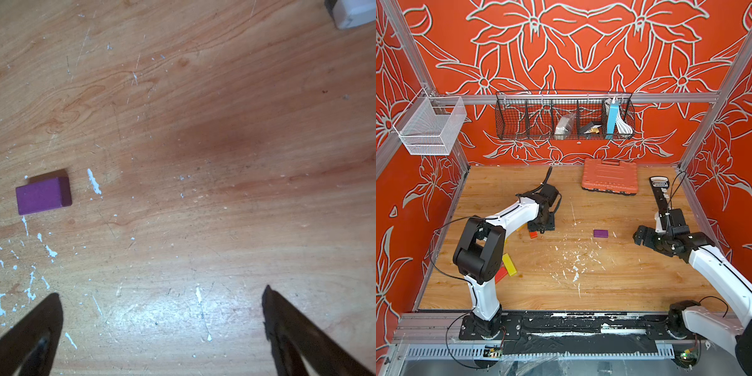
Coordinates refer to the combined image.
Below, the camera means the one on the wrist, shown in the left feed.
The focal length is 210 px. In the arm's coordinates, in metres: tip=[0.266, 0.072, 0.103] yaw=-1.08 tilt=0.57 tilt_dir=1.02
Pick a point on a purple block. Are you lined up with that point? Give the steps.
Purple block: pixel (42, 195)
Where the gripper would land: (197, 248)
Gap right in the image ≈ -0.156 m
Gap up in the image ≈ 0.040 m
Image right, in the arm's axes = (cos(yaw), sin(yaw)) = (cos(-1.08), sin(-1.08)) = (0.471, -0.882)
Image up, in the arm's axes = (-sin(yaw), cos(yaw)) = (0.882, 0.471)
Move = gap right × image right + gap up × image up = -0.156 × (0.471, -0.882) + 0.040 × (0.882, 0.471) = (-0.038, 0.156) m
New position = tip + move = (0.266, 0.072) + (-0.038, 0.156) = (0.228, 0.228) m
Length of the move = √((-0.038)² + 0.156²) = 0.161 m
Lined up (within 0.02 m)? 0.161 ≥ 0.02, so no
